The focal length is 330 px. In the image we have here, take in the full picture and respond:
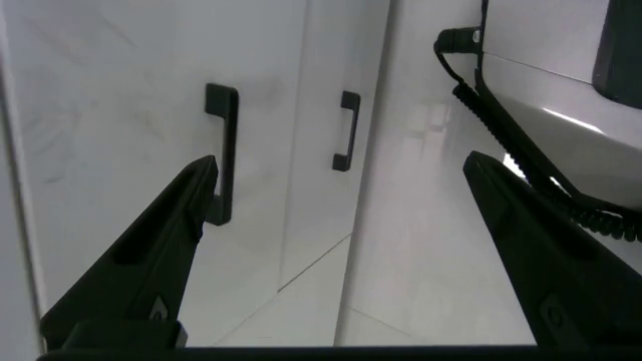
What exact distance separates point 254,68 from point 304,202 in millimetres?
162

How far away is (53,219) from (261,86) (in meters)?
0.16

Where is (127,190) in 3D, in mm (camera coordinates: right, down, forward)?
(-113, 3, 194)

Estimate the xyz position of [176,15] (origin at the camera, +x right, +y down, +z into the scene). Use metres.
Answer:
(-0.085, -0.101, 0.194)

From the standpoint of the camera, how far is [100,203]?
0.18m

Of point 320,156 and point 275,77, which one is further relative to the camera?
point 320,156

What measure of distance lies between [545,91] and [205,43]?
1.005ft

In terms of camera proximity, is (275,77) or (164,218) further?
(275,77)

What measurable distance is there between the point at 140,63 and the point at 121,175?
6.5 centimetres

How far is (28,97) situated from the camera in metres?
0.15

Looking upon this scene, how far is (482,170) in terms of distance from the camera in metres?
0.12

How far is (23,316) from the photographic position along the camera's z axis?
6.53 inches

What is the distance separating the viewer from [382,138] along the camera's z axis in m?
0.54

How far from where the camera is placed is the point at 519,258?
3.88 inches

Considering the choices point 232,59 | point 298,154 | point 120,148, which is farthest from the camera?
point 298,154

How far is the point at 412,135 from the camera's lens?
21.19 inches

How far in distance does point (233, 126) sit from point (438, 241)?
0.45 metres

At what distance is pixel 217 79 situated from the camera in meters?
0.23

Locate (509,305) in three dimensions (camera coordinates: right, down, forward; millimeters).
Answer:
(313, 199, 540)

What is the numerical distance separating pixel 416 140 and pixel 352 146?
168 millimetres

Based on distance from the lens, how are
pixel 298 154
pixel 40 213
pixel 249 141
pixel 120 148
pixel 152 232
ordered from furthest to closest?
1. pixel 298 154
2. pixel 249 141
3. pixel 120 148
4. pixel 40 213
5. pixel 152 232

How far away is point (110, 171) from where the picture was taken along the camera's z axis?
18.4cm

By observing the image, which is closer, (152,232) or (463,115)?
(152,232)
